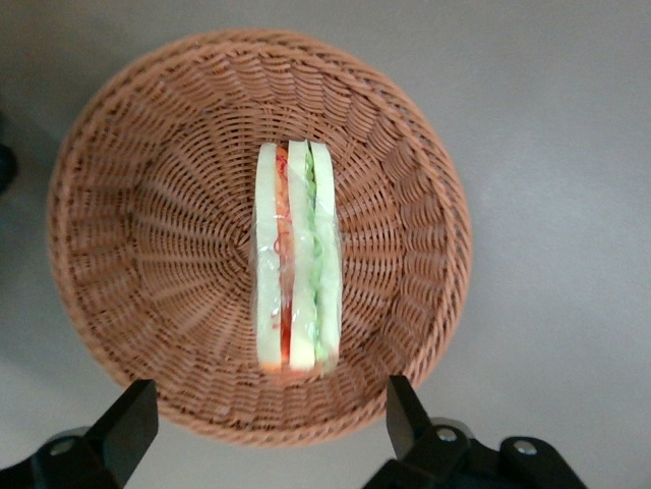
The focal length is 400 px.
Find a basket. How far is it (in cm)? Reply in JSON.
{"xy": [123, 235], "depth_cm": 30.9}
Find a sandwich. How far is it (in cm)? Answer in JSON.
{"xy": [295, 270], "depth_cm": 24.1}
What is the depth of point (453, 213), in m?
0.26
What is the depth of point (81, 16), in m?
0.30
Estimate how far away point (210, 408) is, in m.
0.31
